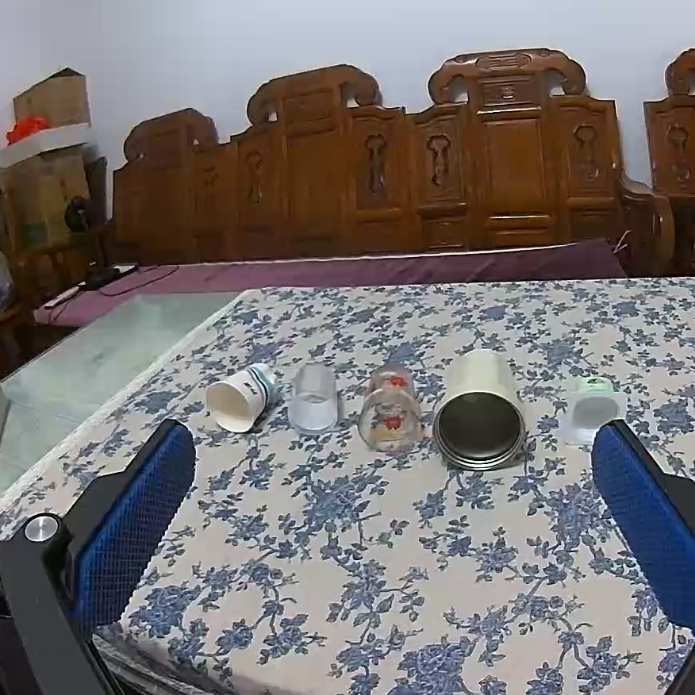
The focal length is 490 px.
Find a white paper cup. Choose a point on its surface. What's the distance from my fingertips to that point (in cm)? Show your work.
Where the fingertips would meet: pixel (396, 424), depth ≈ 12.9 cm
White paper cup: pixel (238, 401), depth ≈ 56.3 cm
Forward = object depth − fingertip depth = 56.3 − 12.9 = 43.4 cm
Right of the fingertips ≈ -18.8 cm
Down from the fingertips ≈ 9.9 cm
Straight-line distance = √(forward² + right² + down²) = √(43.4² + (-18.8)² + 9.9²) = 48.3 cm
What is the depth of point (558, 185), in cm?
148.6
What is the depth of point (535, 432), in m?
0.508
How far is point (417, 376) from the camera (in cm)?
65.5
